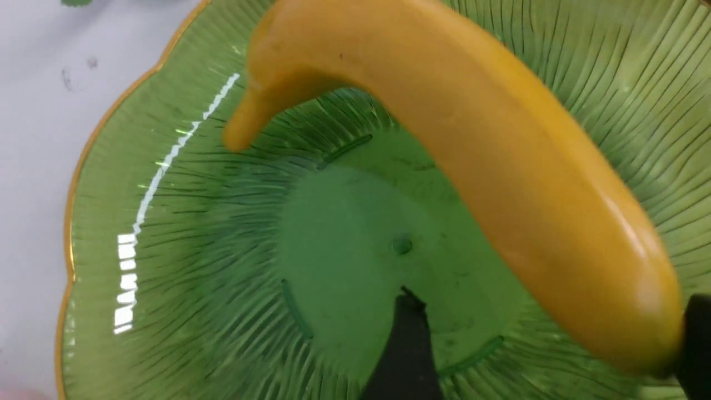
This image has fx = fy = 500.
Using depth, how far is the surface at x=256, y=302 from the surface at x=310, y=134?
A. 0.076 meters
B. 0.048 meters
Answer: A
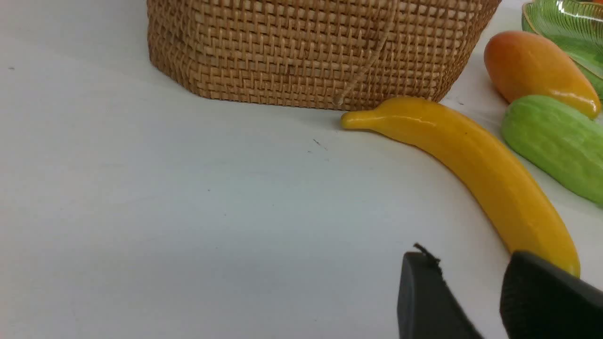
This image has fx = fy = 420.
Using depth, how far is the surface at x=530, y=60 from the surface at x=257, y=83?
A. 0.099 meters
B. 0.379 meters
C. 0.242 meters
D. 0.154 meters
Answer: C
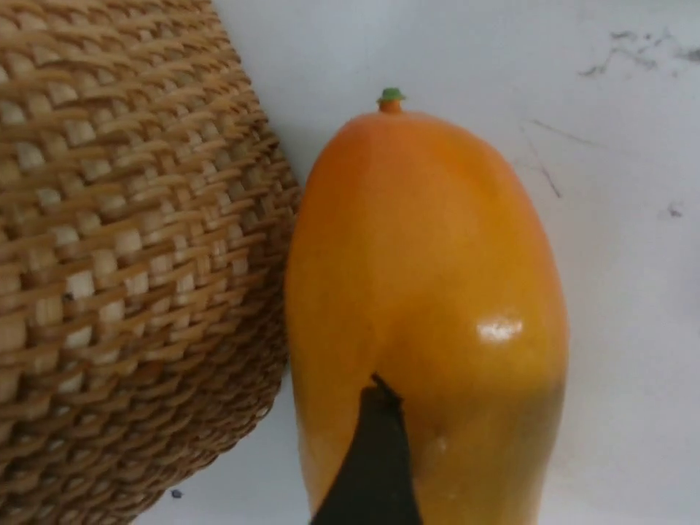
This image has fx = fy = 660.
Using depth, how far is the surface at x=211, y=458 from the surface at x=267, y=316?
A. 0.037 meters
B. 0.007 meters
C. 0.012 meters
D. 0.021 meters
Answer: A
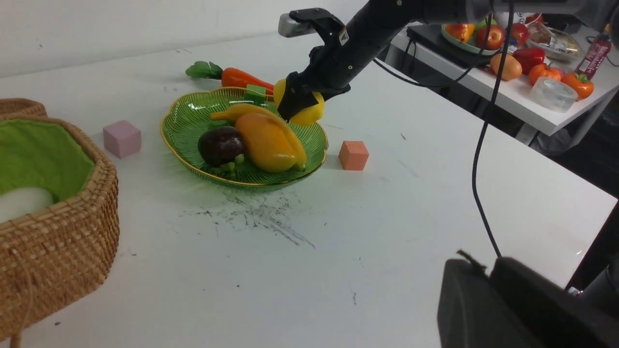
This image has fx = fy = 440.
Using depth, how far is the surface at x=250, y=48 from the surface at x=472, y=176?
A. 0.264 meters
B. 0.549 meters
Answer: B
